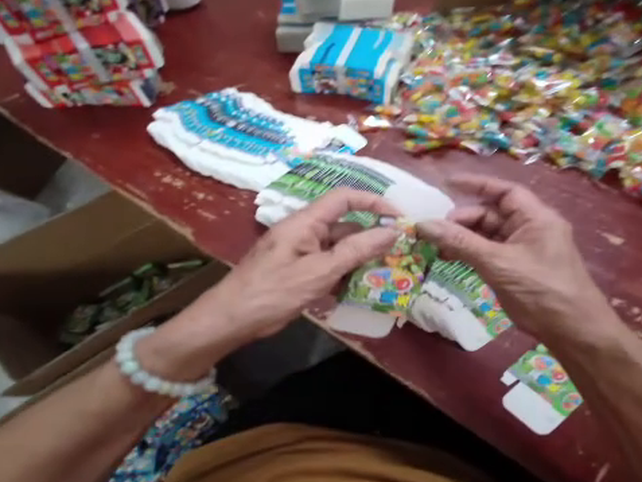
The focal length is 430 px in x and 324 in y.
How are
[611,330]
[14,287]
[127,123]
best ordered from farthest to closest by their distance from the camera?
1. [14,287]
2. [127,123]
3. [611,330]

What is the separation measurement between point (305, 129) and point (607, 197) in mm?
358

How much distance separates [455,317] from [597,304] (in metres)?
0.157

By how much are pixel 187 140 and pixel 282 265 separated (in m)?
0.334

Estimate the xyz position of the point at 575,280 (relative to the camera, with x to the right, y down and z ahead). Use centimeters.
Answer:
(13.5, 2.7, 21.2)

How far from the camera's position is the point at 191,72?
60.8 cm

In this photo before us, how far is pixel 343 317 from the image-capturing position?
0.917 ft

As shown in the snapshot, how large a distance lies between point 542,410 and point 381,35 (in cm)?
58.7

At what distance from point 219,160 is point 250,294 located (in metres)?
0.307

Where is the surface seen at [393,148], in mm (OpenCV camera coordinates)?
(89, -148, 498)

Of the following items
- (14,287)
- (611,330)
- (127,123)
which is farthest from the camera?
(14,287)

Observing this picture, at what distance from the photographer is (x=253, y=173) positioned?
46.6cm

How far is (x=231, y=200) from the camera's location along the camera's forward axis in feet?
1.549

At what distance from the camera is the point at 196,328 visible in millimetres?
223

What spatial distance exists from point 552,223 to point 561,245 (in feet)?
0.058

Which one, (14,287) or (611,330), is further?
(14,287)

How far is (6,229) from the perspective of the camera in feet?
3.936

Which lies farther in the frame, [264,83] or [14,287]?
[14,287]

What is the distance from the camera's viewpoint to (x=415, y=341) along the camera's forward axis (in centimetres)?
37.1

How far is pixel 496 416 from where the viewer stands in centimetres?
32.9

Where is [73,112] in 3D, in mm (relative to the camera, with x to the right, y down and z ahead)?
(-308, -216, 564)

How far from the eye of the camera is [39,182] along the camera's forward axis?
1385 millimetres
